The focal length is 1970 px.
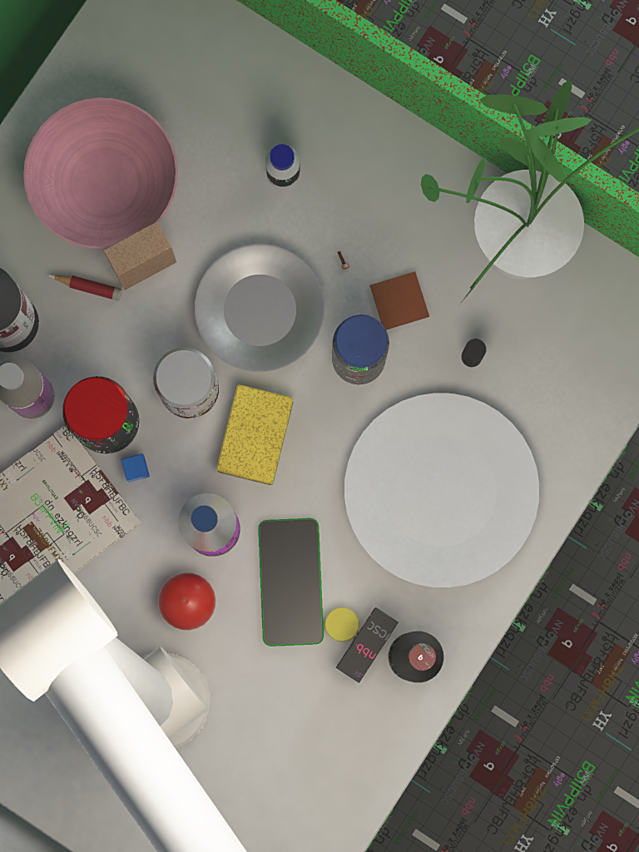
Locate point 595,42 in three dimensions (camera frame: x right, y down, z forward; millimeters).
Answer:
(471, -654, 3365)

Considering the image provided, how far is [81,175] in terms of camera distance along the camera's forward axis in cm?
249.9

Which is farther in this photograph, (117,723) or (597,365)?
(597,365)

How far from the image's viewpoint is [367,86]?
99.12 inches

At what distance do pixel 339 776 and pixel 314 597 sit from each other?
8.68 inches

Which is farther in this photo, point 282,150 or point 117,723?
point 282,150

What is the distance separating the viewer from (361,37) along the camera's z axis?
2351mm

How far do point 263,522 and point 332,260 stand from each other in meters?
0.342

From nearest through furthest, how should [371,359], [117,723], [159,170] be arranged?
[117,723] < [371,359] < [159,170]

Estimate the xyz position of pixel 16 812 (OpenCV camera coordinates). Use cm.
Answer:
(-37.1, 47.3, 241.1)

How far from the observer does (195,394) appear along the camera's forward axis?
236.0 centimetres

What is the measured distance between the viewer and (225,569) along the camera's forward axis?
244.6cm

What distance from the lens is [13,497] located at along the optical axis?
7.990 ft

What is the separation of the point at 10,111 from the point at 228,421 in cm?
49.1

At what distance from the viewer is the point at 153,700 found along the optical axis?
212.7 centimetres

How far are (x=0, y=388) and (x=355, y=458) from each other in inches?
17.56

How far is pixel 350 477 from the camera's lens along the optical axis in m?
2.440
